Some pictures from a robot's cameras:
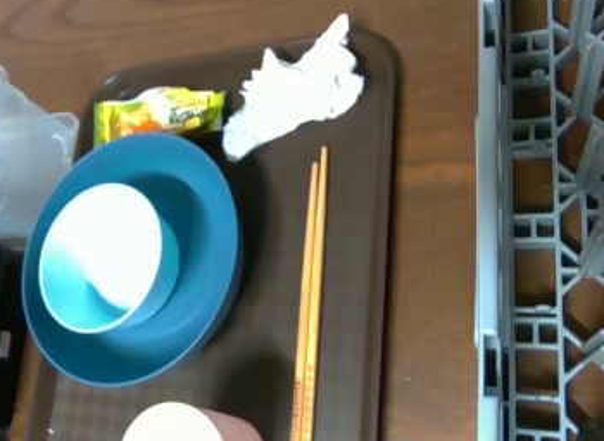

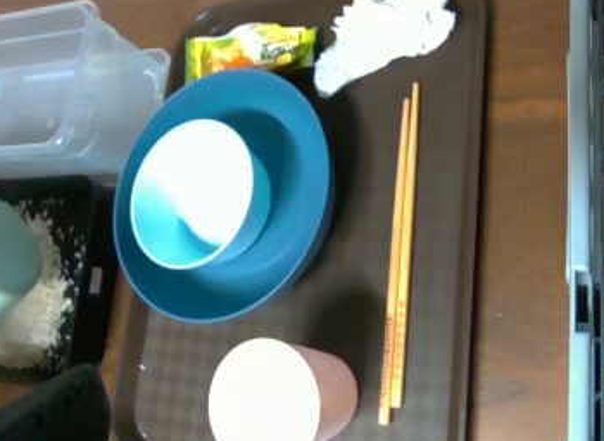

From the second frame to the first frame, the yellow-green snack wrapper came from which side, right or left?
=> Right.
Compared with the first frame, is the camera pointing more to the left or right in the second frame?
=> Left.
